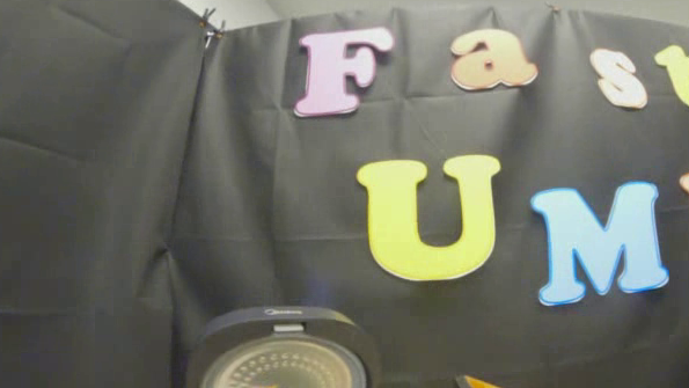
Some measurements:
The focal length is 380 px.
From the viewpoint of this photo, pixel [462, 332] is 80.5 cm away.
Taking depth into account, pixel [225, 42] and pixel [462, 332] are 138.0 cm apart.
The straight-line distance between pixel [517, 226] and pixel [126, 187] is 103.7 cm.
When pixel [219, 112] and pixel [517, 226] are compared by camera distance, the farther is pixel [219, 112].
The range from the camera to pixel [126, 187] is 88.9 cm.
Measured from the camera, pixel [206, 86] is 119.8 cm away.
